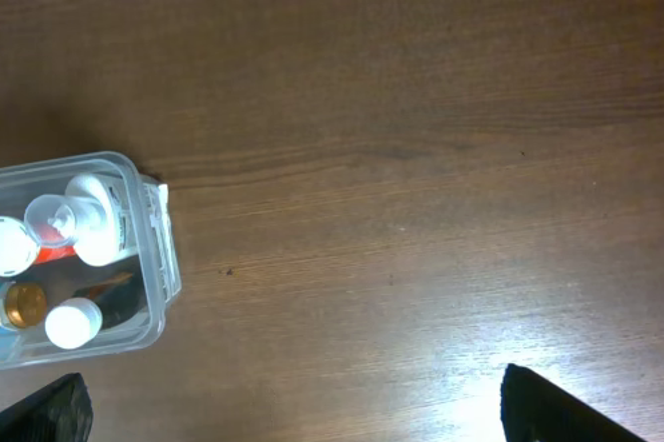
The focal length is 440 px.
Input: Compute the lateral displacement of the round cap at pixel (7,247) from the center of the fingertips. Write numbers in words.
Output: six inches to the left
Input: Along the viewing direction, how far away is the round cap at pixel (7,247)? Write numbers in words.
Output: ten inches
